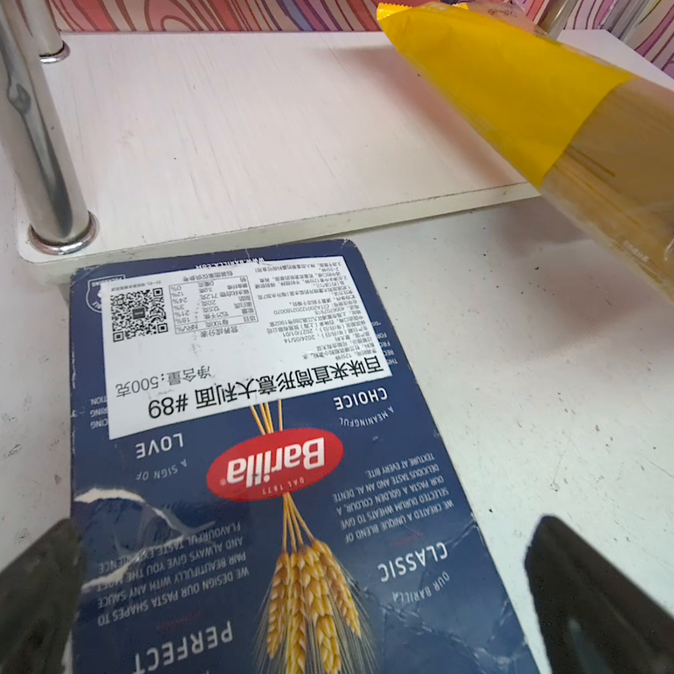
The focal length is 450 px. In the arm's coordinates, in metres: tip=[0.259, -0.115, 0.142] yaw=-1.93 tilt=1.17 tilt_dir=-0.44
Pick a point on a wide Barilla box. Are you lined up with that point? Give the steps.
Wide Barilla box: pixel (293, 569)
Spot straight below the gripper: (267, 594)
Error right in the image: about 0.008 m
Error up in the image: about 0.007 m
Image right, in the arm's axes = (cos(yaw), sin(yaw)) = (cos(-1.93), sin(-1.93)) = (-0.352, -0.936)
Image up, in the arm's axes = (-sin(yaw), cos(yaw)) = (0.936, -0.352)
Move = error right * image right + error up * image up = 0.008 * (-0.352, -0.936) + 0.007 * (0.936, -0.352) = (0.004, -0.010) m
Goal = tip + move = (0.259, -0.115) + (0.004, -0.010) = (0.263, -0.125) m
Distance to move = sqrt(0.004^2 + (-0.010)^2) = 0.011 m
Lined up (within 0.02 m)? 0.011 < 0.02, so yes
